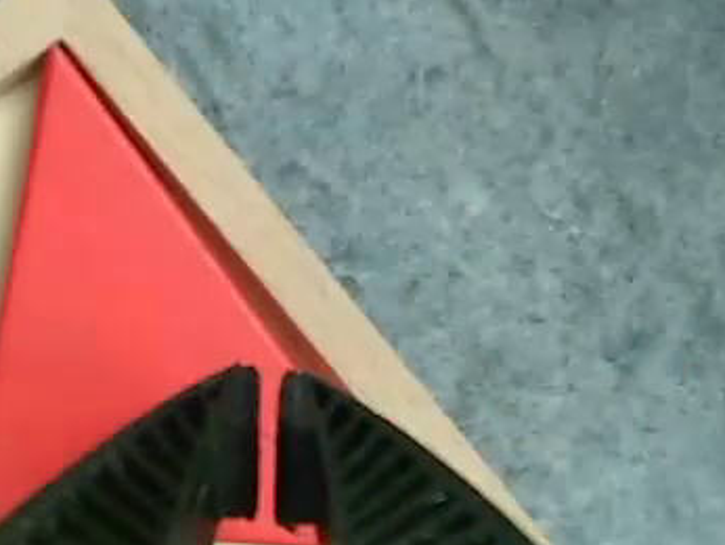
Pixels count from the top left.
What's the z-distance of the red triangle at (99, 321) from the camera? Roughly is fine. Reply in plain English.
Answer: Approximately 137 mm.
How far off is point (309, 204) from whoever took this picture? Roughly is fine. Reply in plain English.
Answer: Around 160 mm.
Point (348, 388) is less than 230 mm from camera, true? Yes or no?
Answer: Yes.
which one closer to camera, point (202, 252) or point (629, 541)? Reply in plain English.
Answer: point (202, 252)
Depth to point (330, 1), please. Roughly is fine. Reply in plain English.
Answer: 165 mm or so.
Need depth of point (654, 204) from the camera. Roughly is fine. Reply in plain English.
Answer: Roughly 181 mm from the viewpoint.
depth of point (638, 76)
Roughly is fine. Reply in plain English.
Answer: Roughly 183 mm.
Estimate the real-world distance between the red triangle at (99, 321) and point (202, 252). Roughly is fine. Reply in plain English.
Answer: Looks like 18 mm.
